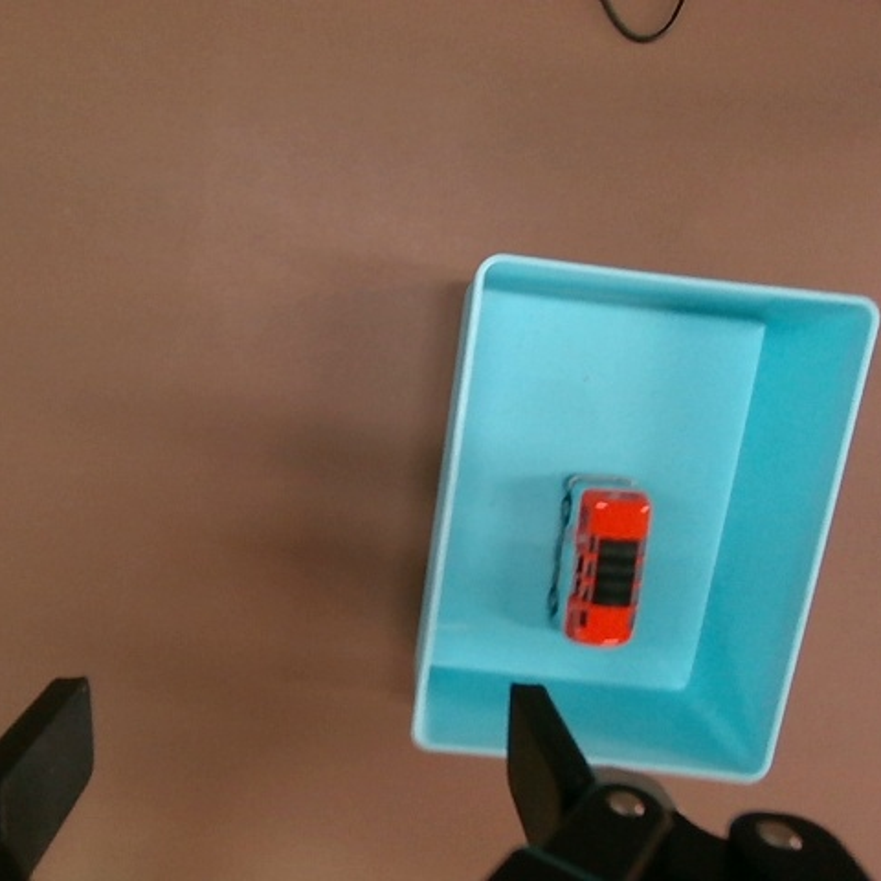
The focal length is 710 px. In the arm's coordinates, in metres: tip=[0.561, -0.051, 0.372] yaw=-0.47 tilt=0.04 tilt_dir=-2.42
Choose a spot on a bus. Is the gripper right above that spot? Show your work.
Bus: pixel (610, 568)
Where the gripper would land: (340, 448)
Offset right in the image ≈ 0.186 m
Offset up in the image ≈ -0.075 m
Image right, in the arm's axes = (cos(yaw), sin(yaw)) = (cos(-0.47), sin(-0.47)) = (0.892, -0.453)
Image up, in the arm's axes = (-sin(yaw), cos(yaw)) = (0.453, 0.892)
Move = offset right · image right + offset up · image up = 0.186 · (0.892, -0.453) + (-0.075) · (0.453, 0.892) = (0.132, -0.151) m
Goal = tip + move = (0.561, -0.051) + (0.132, -0.151) = (0.693, -0.202) m
Distance to move = √(0.132² + (-0.151)²) = 0.201 m
Lined up (within 0.02 m)? 0.201 ≥ 0.02, so no
